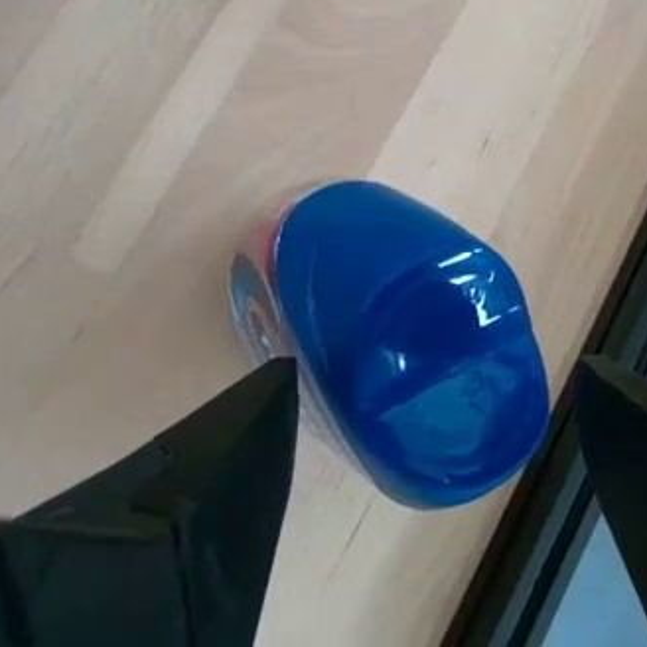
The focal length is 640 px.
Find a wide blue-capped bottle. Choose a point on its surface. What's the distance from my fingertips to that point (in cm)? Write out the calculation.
Where the fingertips would meet: at (434, 396), depth ≈ 10.9 cm
Wide blue-capped bottle: at (405, 340), depth ≈ 11.1 cm
Forward = object depth − fingertip depth = 11.1 − 10.9 = 0.2 cm
Right of the fingertips ≈ -0.5 cm
Down from the fingertips ≈ -0.9 cm
Total distance = √(forward² + right² + down²) = √(0.2² + (-0.5)² + (-0.9)²) = 1.0 cm
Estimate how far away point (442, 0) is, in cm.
20.3
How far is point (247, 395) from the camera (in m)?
0.09
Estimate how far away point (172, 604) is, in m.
0.06
